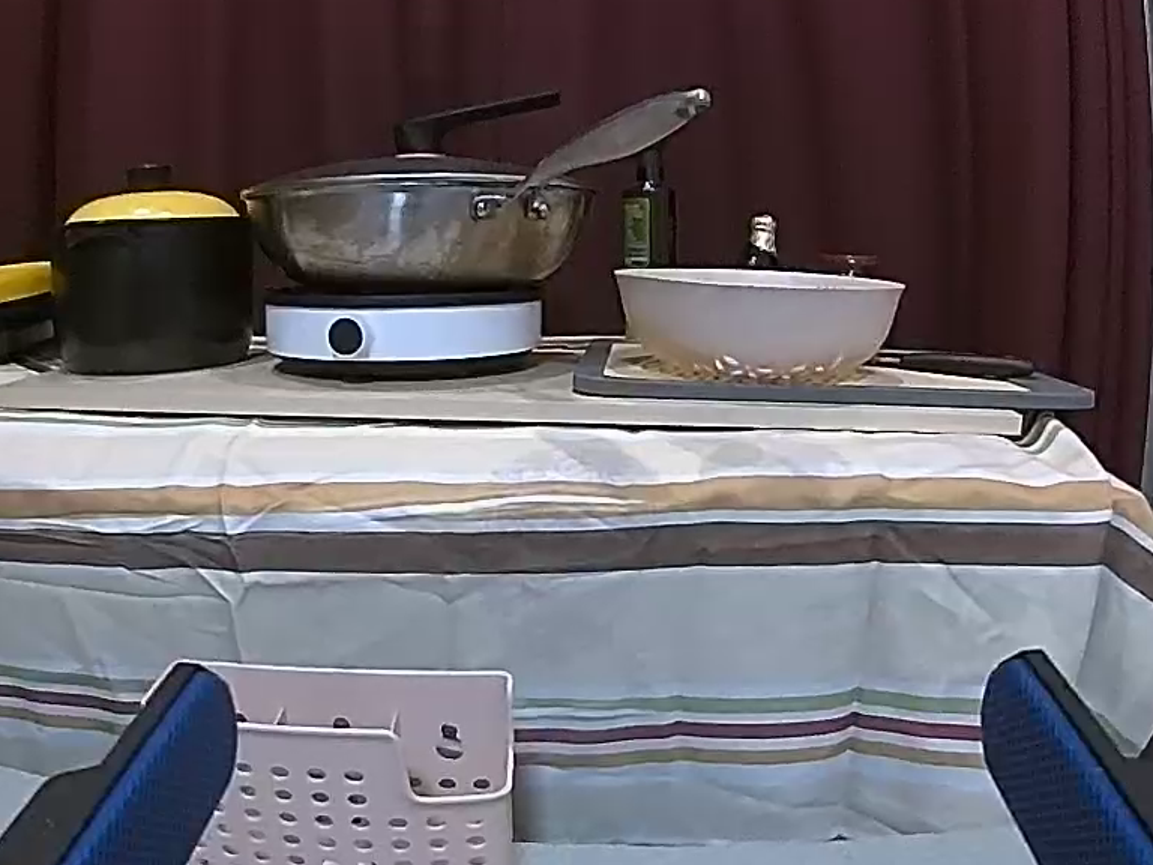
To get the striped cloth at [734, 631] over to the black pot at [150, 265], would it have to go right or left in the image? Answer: left
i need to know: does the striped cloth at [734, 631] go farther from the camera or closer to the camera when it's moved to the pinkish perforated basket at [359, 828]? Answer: closer
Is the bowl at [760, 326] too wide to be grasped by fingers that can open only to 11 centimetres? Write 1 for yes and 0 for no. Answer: 0
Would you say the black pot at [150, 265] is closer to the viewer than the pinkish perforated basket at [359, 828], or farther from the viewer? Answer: farther
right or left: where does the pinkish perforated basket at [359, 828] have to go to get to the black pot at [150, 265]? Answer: left
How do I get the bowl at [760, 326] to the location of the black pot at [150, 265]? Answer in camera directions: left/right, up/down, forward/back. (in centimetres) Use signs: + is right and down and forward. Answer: [-52.8, -7.4, +10.8]
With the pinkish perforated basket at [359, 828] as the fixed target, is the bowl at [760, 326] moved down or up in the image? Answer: down
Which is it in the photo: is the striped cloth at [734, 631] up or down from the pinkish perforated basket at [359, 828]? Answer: up
